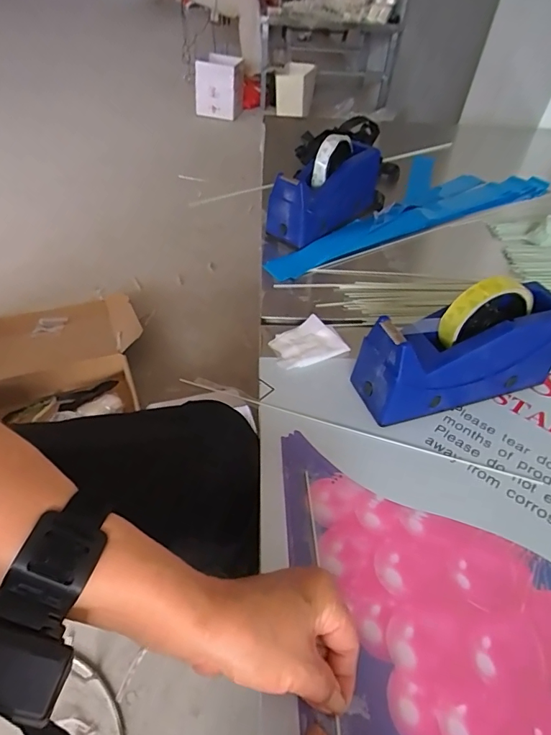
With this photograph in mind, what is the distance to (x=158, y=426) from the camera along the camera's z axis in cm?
38.1

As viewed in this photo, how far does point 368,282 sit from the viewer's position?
0.594 m

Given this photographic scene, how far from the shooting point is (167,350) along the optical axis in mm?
1207

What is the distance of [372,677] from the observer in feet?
0.953

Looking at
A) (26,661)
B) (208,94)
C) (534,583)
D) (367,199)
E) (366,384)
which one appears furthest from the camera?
(208,94)

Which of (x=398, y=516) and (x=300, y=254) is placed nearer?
(x=398, y=516)

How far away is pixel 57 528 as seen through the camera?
0.716 ft

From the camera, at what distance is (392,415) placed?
41.8cm

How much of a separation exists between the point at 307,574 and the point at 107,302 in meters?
1.115

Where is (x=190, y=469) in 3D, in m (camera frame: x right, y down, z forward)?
(-0.074, 0.090, 0.383)

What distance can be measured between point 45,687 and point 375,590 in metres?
0.221

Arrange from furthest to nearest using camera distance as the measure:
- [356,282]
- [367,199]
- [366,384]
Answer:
1. [367,199]
2. [356,282]
3. [366,384]

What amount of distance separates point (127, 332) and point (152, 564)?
92.6cm

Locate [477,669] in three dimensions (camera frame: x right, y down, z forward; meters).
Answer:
(0.136, 0.203, 0.294)

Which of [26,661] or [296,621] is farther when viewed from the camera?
[296,621]

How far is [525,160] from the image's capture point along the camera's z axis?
1.100 metres

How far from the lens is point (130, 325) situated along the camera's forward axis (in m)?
1.104

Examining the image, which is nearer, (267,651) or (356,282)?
(267,651)

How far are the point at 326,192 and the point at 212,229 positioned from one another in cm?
101.5

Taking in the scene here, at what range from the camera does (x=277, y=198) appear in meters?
0.627

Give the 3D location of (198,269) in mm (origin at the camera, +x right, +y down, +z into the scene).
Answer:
(-253, -321, 1430)

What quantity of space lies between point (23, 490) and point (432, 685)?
28.1cm

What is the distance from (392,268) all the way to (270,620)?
50.8cm
